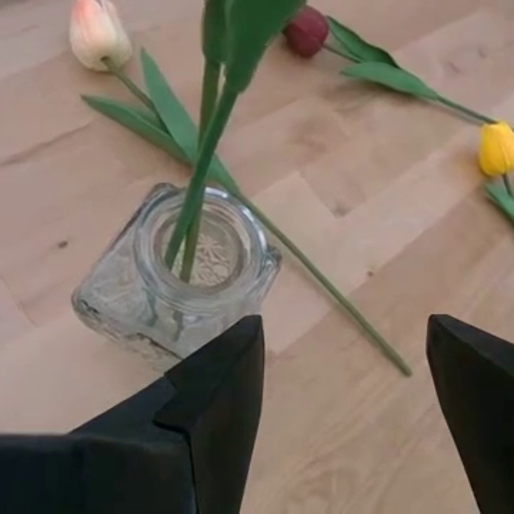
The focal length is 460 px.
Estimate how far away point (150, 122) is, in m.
0.300
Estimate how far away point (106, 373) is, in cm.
25.2
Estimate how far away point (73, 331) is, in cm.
25.2
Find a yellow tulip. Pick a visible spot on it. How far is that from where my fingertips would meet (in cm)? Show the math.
Where the fingertips would meet: at (343, 342), depth ≈ 11.0 cm
Yellow tulip: at (497, 147), depth ≈ 38.5 cm
Ahead = object depth - fingertip depth = 38.5 - 11.0 = 27.5 cm
Right of the fingertips ≈ 15.4 cm
Down from the fingertips ≈ -11.4 cm
Distance = √(ahead² + right² + down²) = √(27.5² + 15.4² + (-11.4)²) = 33.5 cm
